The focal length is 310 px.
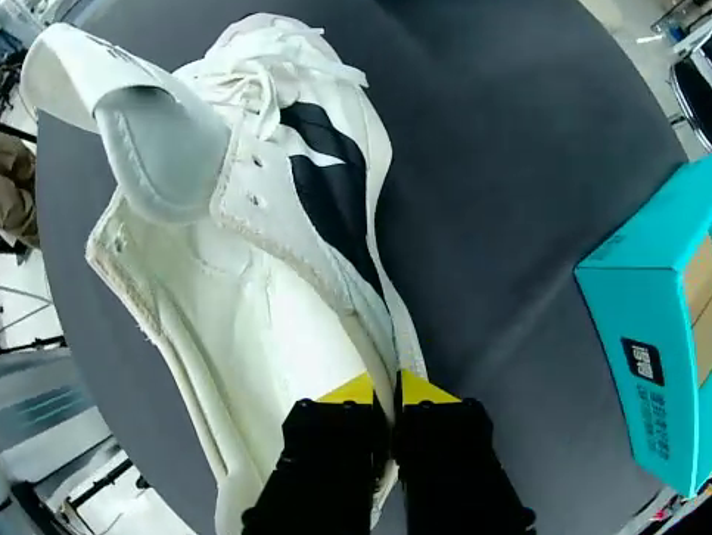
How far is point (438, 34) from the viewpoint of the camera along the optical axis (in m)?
0.27

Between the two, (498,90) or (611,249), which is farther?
(498,90)

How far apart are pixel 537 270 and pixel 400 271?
0.452ft

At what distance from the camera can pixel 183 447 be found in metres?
0.31

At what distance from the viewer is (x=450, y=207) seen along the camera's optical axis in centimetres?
27.5

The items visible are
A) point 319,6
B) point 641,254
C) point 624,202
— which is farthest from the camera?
point 319,6

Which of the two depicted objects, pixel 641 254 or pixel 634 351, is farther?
pixel 634 351

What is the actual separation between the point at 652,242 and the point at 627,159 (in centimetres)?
15.8

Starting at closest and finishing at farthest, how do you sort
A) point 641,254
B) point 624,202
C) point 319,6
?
point 641,254
point 624,202
point 319,6

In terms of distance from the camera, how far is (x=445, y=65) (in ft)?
0.90

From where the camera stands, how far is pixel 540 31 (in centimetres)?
26.0

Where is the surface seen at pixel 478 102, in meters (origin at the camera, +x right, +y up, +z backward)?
(0.124, 0.172, -0.271)

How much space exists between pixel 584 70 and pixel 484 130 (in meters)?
0.20

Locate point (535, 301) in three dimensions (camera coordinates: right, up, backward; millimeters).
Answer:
(176, -35, -268)

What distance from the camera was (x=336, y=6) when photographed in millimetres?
282

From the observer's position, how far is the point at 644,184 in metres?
0.25

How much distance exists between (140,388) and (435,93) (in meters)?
0.49

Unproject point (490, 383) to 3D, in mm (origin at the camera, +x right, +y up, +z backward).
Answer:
(131, -118, -273)

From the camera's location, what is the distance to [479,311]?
0.27m

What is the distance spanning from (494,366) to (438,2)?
0.43 metres

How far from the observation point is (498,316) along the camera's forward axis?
0.27 metres

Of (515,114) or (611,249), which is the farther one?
(515,114)

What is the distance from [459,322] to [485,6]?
39.3 cm
